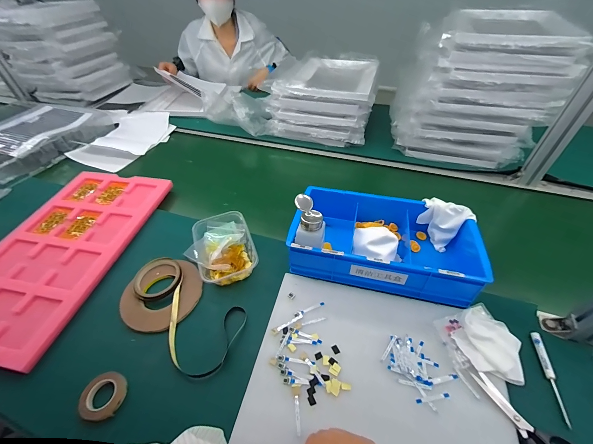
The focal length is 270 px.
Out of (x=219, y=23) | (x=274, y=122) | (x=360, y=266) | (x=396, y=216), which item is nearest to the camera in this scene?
(x=360, y=266)

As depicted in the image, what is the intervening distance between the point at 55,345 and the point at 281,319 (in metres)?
0.424

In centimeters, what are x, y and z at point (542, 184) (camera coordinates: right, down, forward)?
(67.4, -10.2, 74.7)

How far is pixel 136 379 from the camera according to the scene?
0.460m

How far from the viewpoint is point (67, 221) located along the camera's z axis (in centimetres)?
69.8

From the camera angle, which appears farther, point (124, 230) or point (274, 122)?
point (274, 122)

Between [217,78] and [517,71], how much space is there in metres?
1.189

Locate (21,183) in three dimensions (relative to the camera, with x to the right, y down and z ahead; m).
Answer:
(-0.869, -0.122, 0.860)

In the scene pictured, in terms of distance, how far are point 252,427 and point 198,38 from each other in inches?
58.12

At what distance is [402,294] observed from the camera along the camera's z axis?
0.508 metres

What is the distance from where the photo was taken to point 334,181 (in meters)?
0.984

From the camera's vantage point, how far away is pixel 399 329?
0.471 meters

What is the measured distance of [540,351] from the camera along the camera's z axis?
1.440ft

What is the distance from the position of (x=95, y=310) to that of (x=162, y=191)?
0.329 metres

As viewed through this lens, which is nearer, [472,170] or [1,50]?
[472,170]

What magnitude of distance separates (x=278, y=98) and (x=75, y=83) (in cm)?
96.6

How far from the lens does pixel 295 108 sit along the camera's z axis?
2.972 ft

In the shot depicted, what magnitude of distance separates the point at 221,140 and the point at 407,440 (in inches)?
39.18

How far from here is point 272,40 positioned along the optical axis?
126.4 centimetres

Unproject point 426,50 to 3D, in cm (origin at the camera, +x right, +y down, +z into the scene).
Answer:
(33.0, -43.4, 69.2)

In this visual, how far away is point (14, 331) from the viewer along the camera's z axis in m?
0.505

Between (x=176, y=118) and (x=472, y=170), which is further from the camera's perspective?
(x=176, y=118)

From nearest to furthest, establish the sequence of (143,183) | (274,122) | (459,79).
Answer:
(459,79) → (143,183) → (274,122)
